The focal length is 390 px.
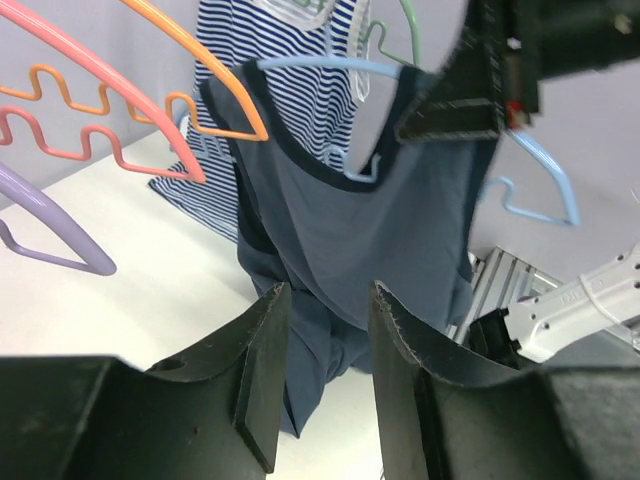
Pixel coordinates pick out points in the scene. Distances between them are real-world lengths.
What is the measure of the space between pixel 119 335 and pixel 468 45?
0.546 metres

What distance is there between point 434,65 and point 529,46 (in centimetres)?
45.9

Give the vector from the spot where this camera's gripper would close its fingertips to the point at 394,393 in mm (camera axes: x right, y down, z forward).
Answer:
(13, 13, -68)

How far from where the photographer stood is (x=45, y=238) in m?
0.616

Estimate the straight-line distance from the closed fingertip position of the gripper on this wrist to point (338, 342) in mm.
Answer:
409

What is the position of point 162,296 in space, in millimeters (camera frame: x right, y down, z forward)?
(-249, 85, 595)

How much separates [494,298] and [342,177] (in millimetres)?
511

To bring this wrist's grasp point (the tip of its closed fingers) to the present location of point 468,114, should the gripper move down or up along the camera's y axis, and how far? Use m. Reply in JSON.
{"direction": "up", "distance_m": 0.108}

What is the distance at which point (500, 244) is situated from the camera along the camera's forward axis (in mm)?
806

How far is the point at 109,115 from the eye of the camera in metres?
0.726

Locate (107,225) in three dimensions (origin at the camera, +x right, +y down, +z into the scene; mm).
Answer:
(-369, -26, 658)

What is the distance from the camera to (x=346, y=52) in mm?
495

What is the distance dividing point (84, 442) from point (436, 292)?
1.234ft

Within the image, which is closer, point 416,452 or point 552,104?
point 416,452

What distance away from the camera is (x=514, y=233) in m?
0.774

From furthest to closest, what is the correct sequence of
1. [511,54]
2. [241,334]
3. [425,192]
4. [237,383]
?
[425,192] → [511,54] → [241,334] → [237,383]

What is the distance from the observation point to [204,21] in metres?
0.580

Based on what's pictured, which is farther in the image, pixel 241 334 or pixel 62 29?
pixel 62 29

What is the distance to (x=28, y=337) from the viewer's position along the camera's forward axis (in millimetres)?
517

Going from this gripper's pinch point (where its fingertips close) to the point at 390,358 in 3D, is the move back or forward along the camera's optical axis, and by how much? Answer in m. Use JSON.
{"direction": "back", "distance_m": 0.062}

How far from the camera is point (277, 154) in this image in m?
0.351

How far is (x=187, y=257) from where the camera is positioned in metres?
0.649

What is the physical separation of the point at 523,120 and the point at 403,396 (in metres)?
0.233

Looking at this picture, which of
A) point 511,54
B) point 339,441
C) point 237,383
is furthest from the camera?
point 339,441

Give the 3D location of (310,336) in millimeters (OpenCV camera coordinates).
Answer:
(-20, 129, 525)

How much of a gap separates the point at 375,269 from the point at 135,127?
0.647 meters

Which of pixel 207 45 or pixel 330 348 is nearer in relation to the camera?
pixel 330 348
